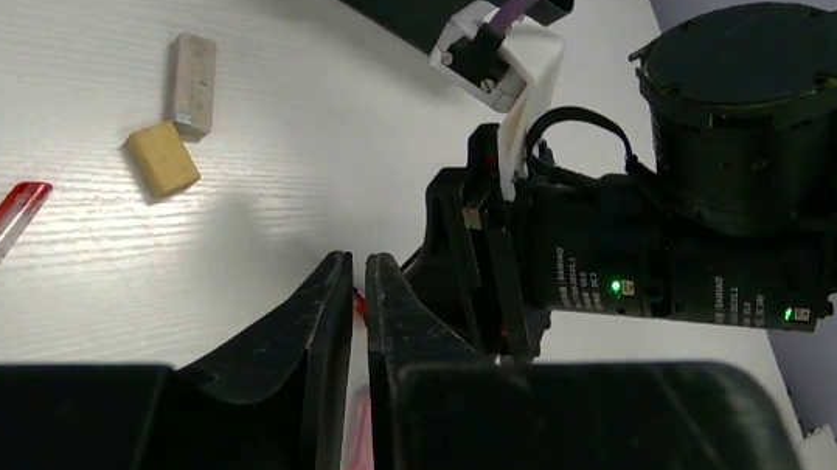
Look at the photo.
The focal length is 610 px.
[request] Tell me if the tan eraser located at column 168, row 171 is wider than 40 mm.
[reply] No
[request] Next, the distance between the tan eraser located at column 168, row 171 and the whitish eraser located at column 193, row 51. Reply in plain English.
[reply] Somewhere around 70 mm.
[request] How much jaw opening does the whitish eraser located at column 193, row 51 require? Reply in plain English.
[reply] Around 19 mm, I'd say.
